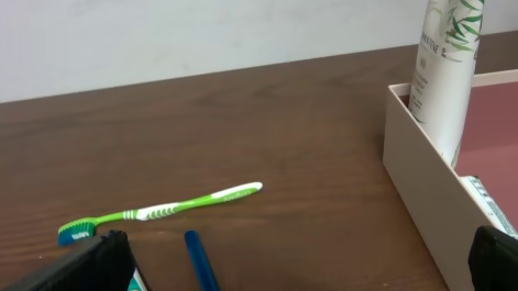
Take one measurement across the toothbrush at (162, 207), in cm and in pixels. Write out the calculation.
Actual size ≈ 18.0 cm
Edge pixels: (58, 236), (255, 182)
Size in pixels = sqrt((255 - 58)^2 + (236 - 182)^2) = 204 px
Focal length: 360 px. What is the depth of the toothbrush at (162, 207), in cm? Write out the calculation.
Distance from the camera = focal length * actual size / size in pixels = 360 * 18.0 / 204 = 31.8 cm
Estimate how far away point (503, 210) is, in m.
0.31
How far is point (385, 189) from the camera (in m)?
0.34
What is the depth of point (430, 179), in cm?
25.9
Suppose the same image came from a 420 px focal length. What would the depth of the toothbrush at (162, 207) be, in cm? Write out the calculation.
Distance from the camera = focal length * actual size / size in pixels = 420 * 18.0 / 204 = 37.1 cm
